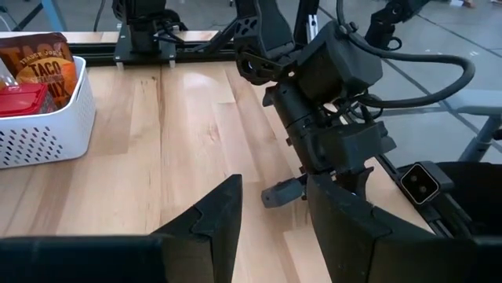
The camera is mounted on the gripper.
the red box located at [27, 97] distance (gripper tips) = 355 millimeters
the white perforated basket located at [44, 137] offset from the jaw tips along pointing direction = 196 millimeters
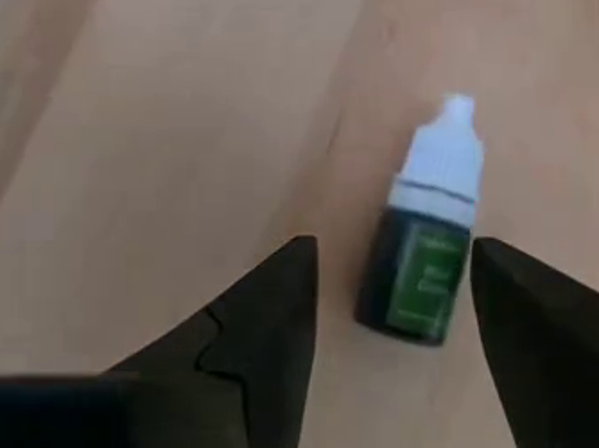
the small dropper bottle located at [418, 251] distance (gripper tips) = 6 millimeters
